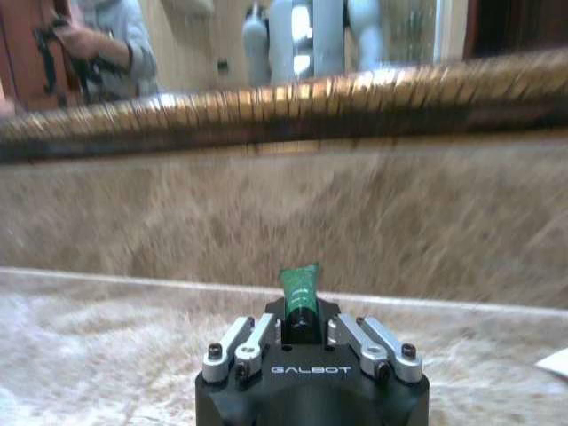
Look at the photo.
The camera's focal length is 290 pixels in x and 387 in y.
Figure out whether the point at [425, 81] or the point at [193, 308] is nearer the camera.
The point at [425, 81]
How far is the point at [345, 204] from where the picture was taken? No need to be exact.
Around 12 inches
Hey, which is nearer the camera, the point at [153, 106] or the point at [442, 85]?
The point at [442, 85]
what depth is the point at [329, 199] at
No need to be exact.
Around 12 inches
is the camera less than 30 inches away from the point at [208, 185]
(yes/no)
Yes
